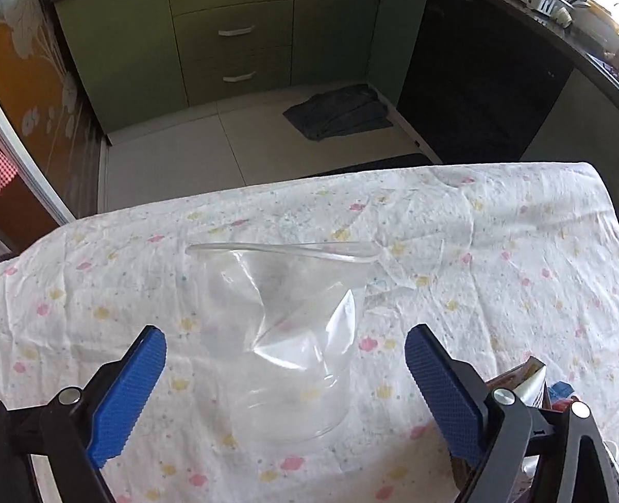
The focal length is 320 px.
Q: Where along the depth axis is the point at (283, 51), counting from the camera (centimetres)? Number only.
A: 112.3
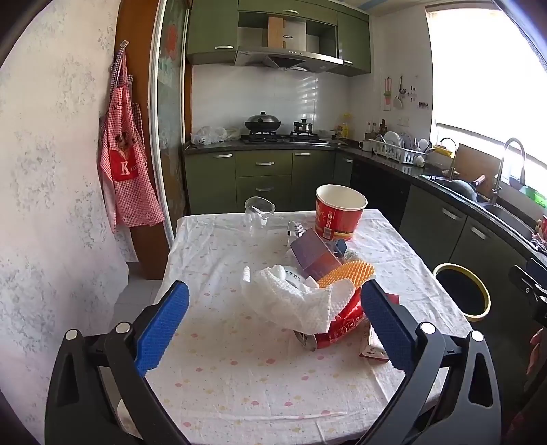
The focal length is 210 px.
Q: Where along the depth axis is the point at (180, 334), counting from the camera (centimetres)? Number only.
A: 27.0
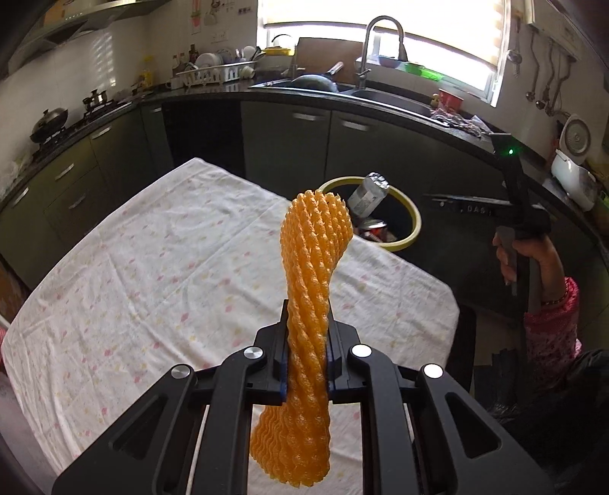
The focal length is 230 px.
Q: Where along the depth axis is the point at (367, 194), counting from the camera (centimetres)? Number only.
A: 48.6
